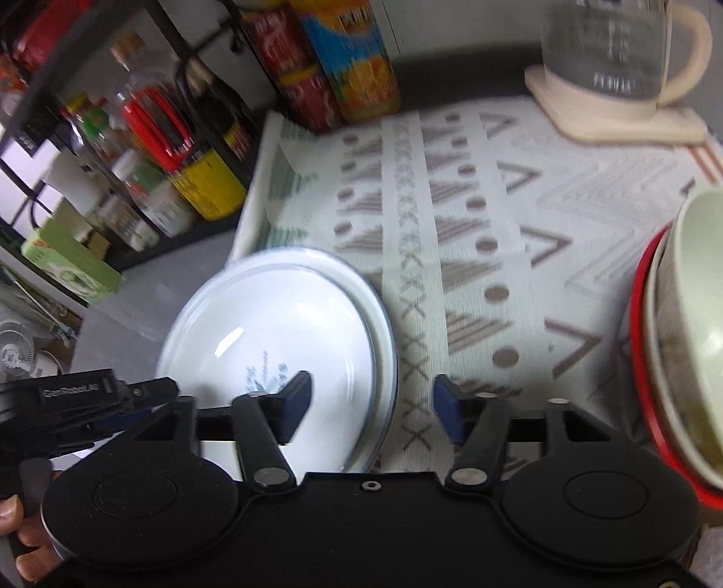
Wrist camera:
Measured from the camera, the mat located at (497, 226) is 254 millimeters away.
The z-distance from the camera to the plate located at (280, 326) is 240 millimeters.
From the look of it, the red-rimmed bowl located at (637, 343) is 112 millimeters from the camera.
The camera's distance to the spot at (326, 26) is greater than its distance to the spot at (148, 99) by 39 millimeters.
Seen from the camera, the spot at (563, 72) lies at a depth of 242 millimeters.
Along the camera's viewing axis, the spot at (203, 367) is 230 millimeters out.
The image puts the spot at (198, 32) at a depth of 291 millimeters.
